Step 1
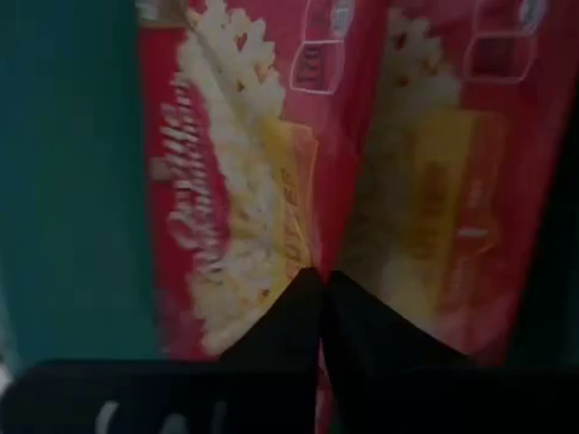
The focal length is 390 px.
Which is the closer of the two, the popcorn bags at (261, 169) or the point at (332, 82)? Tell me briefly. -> The point at (332, 82) is nearer the lens.
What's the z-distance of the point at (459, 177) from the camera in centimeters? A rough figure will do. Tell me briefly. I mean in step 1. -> Looks like 11 centimetres.
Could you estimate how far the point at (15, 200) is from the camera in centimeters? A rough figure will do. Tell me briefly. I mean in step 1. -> It's 14 centimetres away.
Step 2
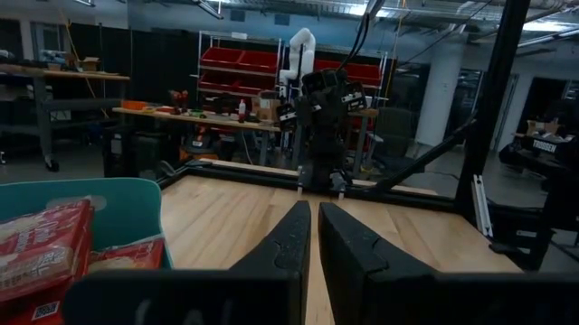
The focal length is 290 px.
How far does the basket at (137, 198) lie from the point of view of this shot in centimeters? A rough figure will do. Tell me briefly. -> Roughly 39 centimetres.
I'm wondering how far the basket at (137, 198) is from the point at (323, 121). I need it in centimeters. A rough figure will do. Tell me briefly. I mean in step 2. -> I get 37 centimetres.
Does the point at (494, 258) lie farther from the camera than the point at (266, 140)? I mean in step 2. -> no
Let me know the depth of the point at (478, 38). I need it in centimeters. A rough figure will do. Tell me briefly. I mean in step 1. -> The point at (478, 38) sits about 10 centimetres away.
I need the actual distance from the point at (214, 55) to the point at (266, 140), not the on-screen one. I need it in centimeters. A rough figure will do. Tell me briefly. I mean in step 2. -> About 178 centimetres, straight-line.
